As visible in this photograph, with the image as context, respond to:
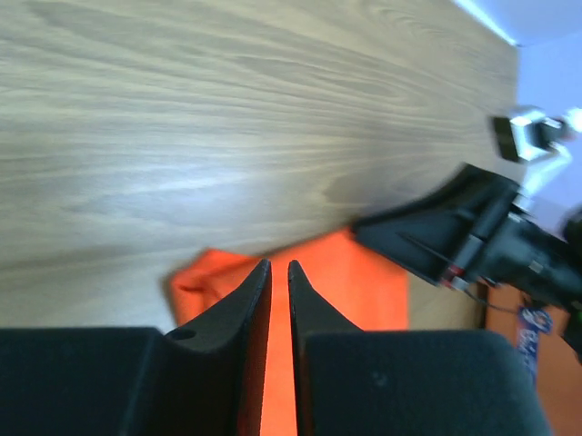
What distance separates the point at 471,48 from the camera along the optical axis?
50.8 cm

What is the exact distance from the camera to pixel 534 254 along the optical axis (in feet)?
0.937

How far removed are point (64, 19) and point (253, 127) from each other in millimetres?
120

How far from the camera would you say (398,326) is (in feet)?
1.201

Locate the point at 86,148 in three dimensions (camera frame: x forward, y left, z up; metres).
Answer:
(0.181, 0.106, 0.038)

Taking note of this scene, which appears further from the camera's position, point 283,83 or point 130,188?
point 283,83

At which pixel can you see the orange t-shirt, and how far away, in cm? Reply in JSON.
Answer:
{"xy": [346, 291], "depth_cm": 31.1}

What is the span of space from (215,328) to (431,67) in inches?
17.66

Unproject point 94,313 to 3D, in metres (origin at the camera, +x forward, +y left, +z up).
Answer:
(0.188, 0.106, -0.049)

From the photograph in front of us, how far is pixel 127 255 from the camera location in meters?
0.198

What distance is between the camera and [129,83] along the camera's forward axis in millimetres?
193

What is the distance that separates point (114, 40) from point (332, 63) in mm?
179

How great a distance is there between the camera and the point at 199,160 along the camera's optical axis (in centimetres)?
22.5

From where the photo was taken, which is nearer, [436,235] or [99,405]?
[99,405]

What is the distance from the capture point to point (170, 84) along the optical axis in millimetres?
209

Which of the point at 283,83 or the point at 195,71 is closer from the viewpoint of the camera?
the point at 195,71

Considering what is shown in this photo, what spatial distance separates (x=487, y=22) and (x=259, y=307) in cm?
63.2

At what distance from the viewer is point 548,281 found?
29.3cm
